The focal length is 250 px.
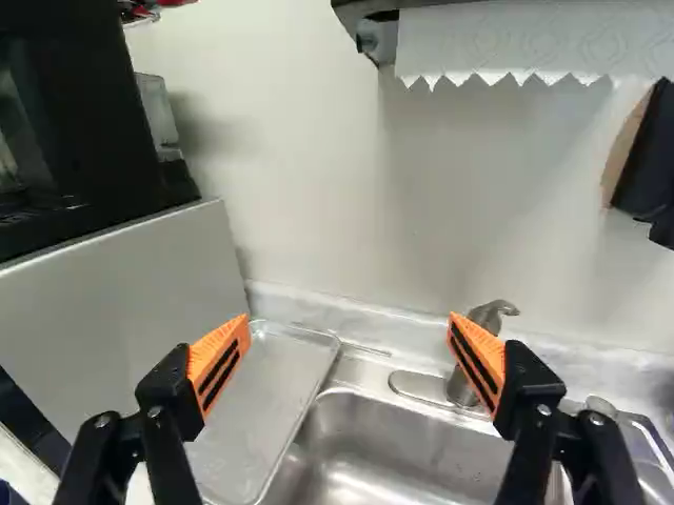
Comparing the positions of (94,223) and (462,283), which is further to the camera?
(462,283)

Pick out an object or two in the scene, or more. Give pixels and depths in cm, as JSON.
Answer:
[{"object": "shallow metal tray", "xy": [266, 396], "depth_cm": 44.9}]

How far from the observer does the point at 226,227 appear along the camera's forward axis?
48.4 centimetres

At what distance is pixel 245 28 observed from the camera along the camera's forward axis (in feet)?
1.263

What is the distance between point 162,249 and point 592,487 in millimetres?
469

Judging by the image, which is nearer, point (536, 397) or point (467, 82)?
point (536, 397)

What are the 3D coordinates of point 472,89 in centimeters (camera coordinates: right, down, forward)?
(17.2, -23.5, 33.4)

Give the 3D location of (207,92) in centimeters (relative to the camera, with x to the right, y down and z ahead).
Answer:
(-25.2, -31.3, 45.2)

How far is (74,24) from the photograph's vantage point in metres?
0.246

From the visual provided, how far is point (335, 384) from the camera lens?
46.9 cm

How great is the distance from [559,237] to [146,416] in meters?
0.504

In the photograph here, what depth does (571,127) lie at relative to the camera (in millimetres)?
317

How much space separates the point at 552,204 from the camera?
36.2 centimetres

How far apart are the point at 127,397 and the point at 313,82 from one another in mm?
549

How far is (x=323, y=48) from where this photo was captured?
0.366 m

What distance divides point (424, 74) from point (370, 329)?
0.453m

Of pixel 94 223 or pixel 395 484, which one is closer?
pixel 94 223

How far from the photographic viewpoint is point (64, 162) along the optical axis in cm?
26.7
